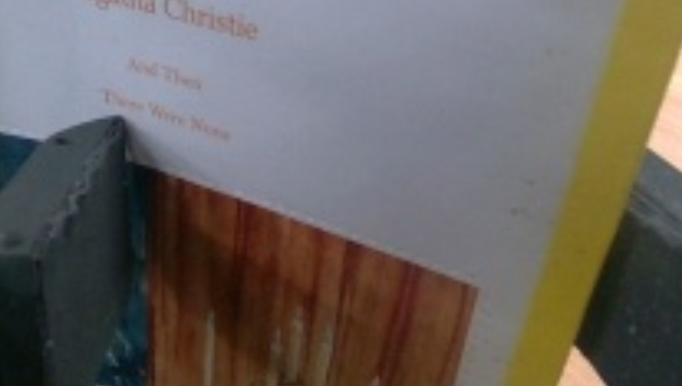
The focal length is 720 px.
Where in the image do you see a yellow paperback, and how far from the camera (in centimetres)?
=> [301, 64], 8.1 cm
